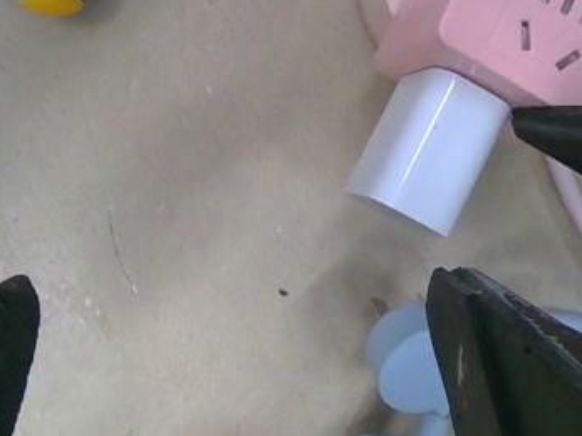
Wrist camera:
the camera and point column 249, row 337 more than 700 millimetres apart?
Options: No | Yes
No

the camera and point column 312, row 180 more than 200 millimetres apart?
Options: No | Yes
Yes

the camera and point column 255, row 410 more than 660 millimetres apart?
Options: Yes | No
No

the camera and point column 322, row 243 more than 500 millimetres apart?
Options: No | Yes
No

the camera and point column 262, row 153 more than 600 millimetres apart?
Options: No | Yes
No

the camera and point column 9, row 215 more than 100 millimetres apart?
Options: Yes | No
Yes

